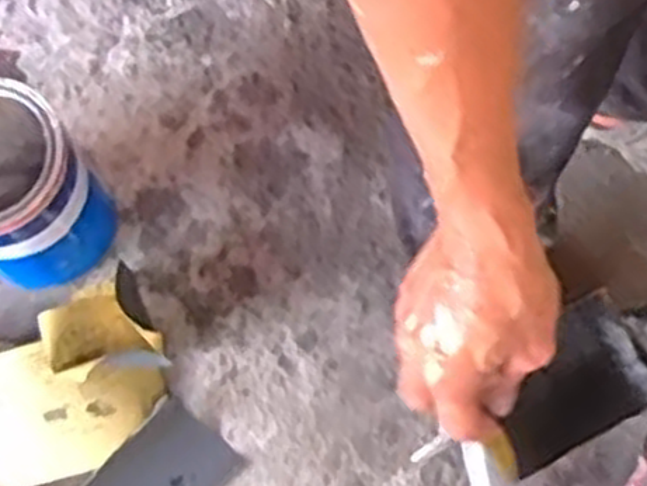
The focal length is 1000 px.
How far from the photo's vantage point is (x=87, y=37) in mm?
1349

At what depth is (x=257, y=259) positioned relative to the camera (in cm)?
122.5

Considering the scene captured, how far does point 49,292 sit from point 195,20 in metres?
0.41

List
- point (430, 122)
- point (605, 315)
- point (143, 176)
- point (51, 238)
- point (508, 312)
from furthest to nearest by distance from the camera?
1. point (143, 176)
2. point (51, 238)
3. point (605, 315)
4. point (508, 312)
5. point (430, 122)

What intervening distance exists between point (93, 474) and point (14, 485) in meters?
0.09

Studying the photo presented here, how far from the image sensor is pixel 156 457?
3.802 feet

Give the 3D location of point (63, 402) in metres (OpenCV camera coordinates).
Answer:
(-0.292, 0.180, 1.147)

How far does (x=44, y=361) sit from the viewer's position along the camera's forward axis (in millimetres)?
1137

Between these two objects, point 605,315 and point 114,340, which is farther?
point 114,340

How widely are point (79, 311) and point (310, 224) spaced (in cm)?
29.2

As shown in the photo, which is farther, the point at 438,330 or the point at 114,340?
the point at 114,340

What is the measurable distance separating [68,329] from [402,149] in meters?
0.50

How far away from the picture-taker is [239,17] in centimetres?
134.9

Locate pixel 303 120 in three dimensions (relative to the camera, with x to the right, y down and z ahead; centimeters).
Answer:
(-2.4, -15.4, 127.2)

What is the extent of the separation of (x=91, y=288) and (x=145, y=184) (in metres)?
0.14

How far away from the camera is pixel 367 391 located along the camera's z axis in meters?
1.14

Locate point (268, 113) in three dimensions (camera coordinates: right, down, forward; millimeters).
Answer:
(-68, -163, 1276)

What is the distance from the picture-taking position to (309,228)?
4.066ft

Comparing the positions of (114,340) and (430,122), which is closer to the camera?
(430,122)

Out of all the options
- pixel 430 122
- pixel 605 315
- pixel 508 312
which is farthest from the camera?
pixel 605 315

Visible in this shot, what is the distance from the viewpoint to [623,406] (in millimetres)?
579

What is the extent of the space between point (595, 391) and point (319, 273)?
65.9 centimetres

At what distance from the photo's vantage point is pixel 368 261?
119.0cm
